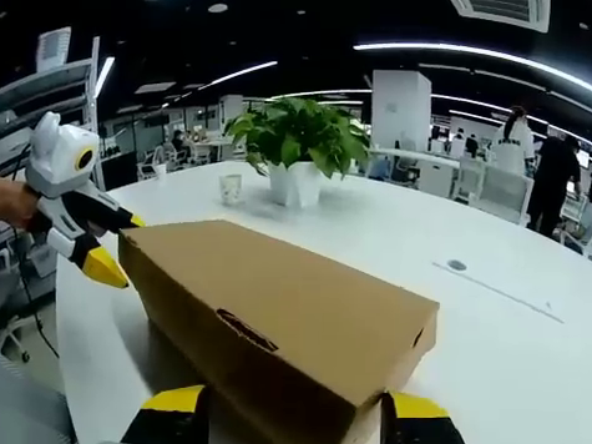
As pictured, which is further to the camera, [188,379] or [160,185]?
[160,185]

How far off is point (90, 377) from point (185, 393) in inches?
9.42

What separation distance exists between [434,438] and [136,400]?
10.12 inches

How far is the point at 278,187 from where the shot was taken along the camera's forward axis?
0.737 meters

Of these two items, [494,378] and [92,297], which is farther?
[92,297]

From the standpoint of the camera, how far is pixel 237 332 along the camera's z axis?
103mm

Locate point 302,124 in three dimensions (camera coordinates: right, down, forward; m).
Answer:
(0.016, -0.245, 0.624)

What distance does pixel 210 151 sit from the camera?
5.765 meters

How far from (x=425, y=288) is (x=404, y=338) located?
0.295 metres

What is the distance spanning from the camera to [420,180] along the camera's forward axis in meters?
2.986

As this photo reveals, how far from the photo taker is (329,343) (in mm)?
102

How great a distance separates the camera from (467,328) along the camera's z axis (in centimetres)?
27.3

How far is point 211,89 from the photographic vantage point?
6.257 metres

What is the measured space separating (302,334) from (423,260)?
422mm

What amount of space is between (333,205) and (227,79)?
637.0 cm

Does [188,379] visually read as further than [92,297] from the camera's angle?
No

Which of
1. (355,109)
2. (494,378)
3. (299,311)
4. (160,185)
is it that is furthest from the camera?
(355,109)

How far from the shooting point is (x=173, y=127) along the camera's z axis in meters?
6.161

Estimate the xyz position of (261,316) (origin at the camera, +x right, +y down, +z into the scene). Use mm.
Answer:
(-16, 43, 115)

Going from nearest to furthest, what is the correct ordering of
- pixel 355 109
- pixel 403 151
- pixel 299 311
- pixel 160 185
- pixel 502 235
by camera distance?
pixel 299 311 → pixel 502 235 → pixel 160 185 → pixel 403 151 → pixel 355 109

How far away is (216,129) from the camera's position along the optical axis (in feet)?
21.549

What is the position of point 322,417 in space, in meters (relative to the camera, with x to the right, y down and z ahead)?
(0.010, 0.073, 0.079)

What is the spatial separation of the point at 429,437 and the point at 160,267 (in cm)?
16.6
